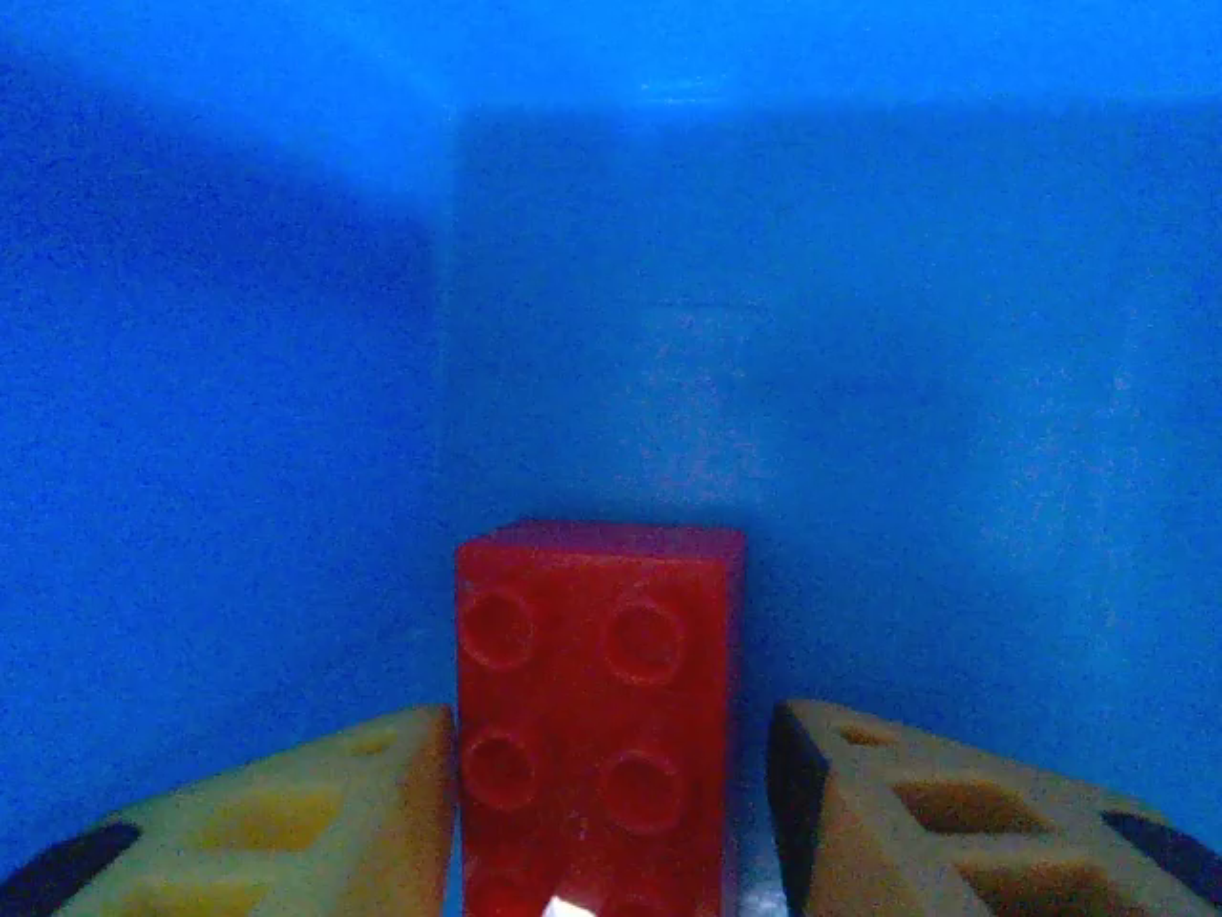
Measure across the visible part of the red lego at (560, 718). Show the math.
Actual span ≈ 3.1 cm
Opposite edges: (459, 718), (730, 718)
Span in pixels = 730 − 459 = 271 px
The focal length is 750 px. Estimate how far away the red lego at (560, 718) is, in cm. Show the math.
Distance from the camera = focal length × actual span / span in pixels = 750 × 3.1 / 271 = 8.6 cm
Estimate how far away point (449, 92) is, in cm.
9.9
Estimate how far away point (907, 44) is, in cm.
8.1
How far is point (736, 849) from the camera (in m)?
0.10
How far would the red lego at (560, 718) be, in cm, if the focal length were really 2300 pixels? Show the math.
Distance from the camera = focal length × actual span / span in pixels = 2300 × 3.1 / 271 = 26.3 cm
